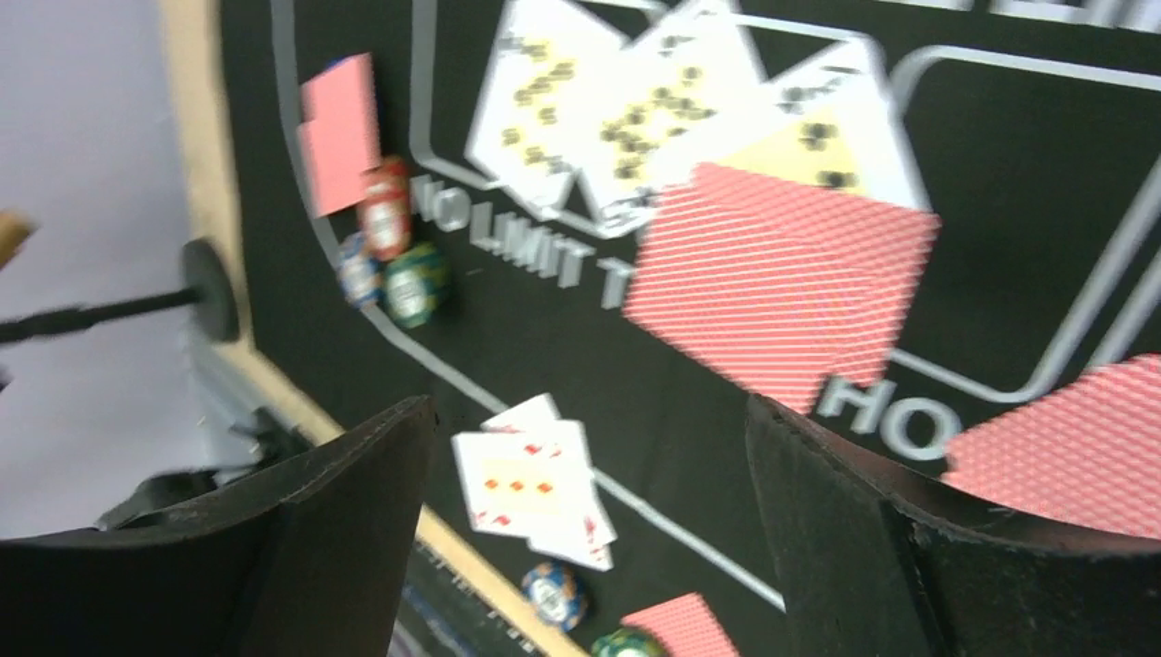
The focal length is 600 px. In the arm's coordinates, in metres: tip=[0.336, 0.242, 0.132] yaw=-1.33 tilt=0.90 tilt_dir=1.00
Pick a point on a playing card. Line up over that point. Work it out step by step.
Playing card: at (557, 41)
Spot straight below the gripper: (773, 360)
Error right in the picture ≈ -0.098 m
Error up in the picture ≈ 0.128 m
Picture right, in the arm's axes = (cos(yaw), sin(yaw)) = (cos(-1.33), sin(-1.33)) = (0.238, -0.971)
Picture up, in the arm's axes = (-sin(yaw), cos(yaw)) = (0.971, 0.238)
Move = error right × picture right + error up × picture up = -0.098 × (0.238, -0.971) + 0.128 × (0.971, 0.238) = (0.101, 0.126) m
Goal = tip + move = (0.336, 0.242) + (0.101, 0.126) = (0.437, 0.368) m
Length of the move = √(0.101² + 0.126²) = 0.161 m
Lined up to begin with (within 0.02 m)? 0.161 ≥ 0.02, so no
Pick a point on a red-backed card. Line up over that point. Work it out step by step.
Red-backed card: at (740, 294)
Spot straight below the gripper: (773, 360)
Error right in the picture ≈ -0.014 m
Error up in the picture ≈ 0.025 m
Picture right, in the arm's axes = (cos(yaw), sin(yaw)) = (cos(-1.33), sin(-1.33)) = (0.238, -0.971)
Picture up, in the arm's axes = (-sin(yaw), cos(yaw)) = (0.971, 0.238)
Move = error right × picture right + error up × picture up = -0.014 × (0.238, -0.971) + 0.025 × (0.971, 0.238) = (0.021, 0.020) m
Goal = tip + move = (0.336, 0.242) + (0.021, 0.020) = (0.357, 0.262) m
Length of the move = √(0.021² + 0.020²) = 0.029 m
Lined up to begin with (within 0.02 m)? 0.029 ≥ 0.02, so no
